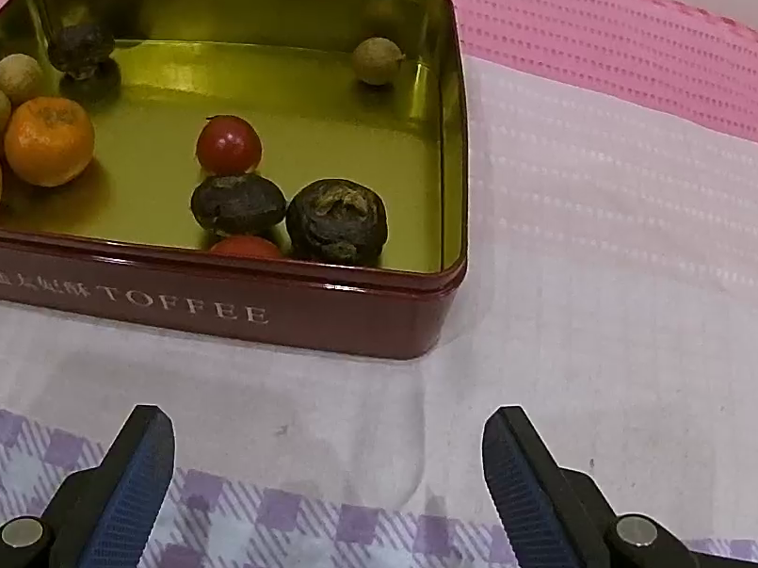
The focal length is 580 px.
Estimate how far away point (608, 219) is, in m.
0.249
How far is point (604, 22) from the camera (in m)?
0.350
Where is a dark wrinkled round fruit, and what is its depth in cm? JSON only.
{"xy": [338, 219], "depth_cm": 21.1}
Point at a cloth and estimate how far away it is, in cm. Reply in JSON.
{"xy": [715, 286], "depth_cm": 23.0}
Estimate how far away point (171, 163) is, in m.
0.257
